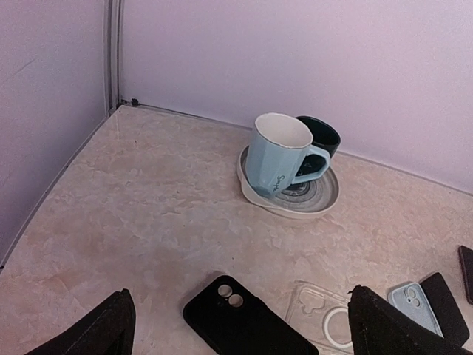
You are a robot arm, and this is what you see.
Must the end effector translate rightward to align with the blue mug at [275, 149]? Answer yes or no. yes
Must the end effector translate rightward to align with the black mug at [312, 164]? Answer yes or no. yes
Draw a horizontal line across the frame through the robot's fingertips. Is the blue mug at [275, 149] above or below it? above
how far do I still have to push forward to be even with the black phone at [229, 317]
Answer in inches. 4.1 inches
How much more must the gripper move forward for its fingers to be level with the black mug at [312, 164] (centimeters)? 29.3 centimeters
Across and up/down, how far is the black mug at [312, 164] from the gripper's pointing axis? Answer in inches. 4.5 inches right, 2.5 inches down
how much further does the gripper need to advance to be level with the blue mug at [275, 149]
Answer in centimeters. 24.5 centimeters
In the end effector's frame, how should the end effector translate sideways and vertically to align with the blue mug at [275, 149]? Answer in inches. 1.9 inches right, 0.9 inches down
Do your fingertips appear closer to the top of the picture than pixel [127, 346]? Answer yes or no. yes
